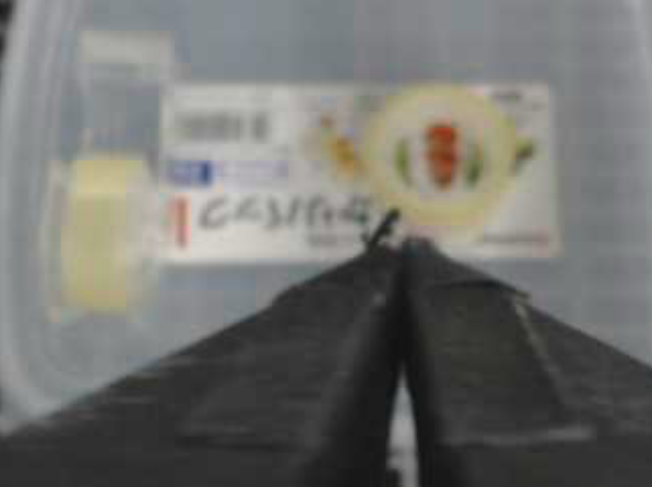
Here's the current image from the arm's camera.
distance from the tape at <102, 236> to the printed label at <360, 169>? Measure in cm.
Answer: My estimate is 7.8 centimetres.
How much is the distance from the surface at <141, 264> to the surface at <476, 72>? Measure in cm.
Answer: Somewhere around 11.1 centimetres.
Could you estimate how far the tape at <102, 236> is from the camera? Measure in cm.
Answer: Its depth is about 32.9 centimetres.
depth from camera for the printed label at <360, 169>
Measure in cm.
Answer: Somewhere near 36.6 centimetres.
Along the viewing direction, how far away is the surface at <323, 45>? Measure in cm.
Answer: Approximately 37.8 centimetres.
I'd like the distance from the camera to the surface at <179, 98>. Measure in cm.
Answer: Its depth is about 37.5 centimetres.
